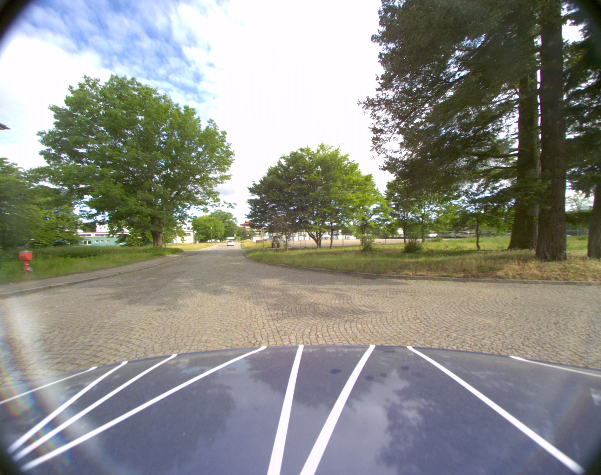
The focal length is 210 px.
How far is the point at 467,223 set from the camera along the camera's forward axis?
15.1 meters

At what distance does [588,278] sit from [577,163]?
605 centimetres

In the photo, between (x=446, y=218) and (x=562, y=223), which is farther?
(x=446, y=218)

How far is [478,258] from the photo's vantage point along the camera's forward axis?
10.1 metres

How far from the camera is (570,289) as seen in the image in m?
6.66

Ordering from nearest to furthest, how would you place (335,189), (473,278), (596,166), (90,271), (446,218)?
(473,278), (596,166), (90,271), (335,189), (446,218)

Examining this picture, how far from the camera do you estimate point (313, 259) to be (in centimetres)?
1378

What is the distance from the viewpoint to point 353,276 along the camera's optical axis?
933cm

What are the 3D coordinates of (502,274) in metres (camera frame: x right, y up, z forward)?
(7.34, -1.25, 7.71)

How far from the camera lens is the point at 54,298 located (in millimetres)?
6868

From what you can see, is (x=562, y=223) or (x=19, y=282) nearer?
(x=19, y=282)

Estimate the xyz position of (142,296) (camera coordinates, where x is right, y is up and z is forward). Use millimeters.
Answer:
(-4844, -1735, 6418)

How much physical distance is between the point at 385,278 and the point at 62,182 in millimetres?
26917

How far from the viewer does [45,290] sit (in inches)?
312

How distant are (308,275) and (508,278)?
294 inches

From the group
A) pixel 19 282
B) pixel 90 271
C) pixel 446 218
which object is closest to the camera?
pixel 19 282

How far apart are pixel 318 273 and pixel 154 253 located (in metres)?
19.7

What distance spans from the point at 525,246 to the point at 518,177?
3.65 m

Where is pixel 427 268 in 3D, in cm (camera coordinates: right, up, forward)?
(560, -129, 939)

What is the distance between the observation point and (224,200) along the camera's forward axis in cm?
2812

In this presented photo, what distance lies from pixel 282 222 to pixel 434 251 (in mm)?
12888

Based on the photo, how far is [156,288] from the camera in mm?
7545
